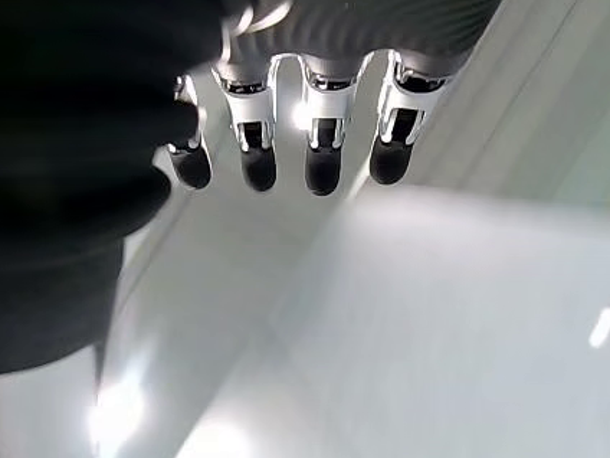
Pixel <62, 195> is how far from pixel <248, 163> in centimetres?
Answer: The segment joining pixel <248, 163> and pixel <62, 195> has a length of 13.9cm.
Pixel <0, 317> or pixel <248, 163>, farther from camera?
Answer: Looking at pixel <0, 317> and pixel <248, 163>, the one further back is pixel <248, 163>.
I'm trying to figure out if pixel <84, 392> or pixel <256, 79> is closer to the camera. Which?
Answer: For pixel <84, 392> versus pixel <256, 79>, closer to the camera is pixel <84, 392>.
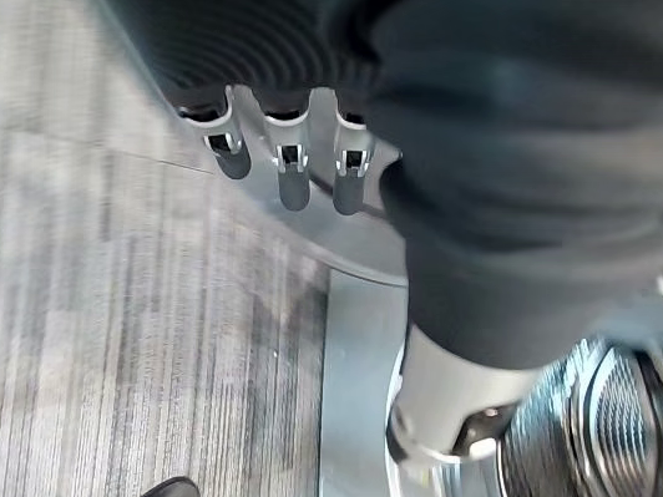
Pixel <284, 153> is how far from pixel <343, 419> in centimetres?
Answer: The segment joining pixel <343, 419> and pixel <284, 153> has a length of 43.2cm.
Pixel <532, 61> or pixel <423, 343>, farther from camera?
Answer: Looking at pixel <532, 61> and pixel <423, 343>, the one further back is pixel <423, 343>.
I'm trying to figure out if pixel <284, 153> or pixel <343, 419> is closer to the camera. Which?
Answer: For pixel <284, 153> versus pixel <343, 419>, closer to the camera is pixel <284, 153>.
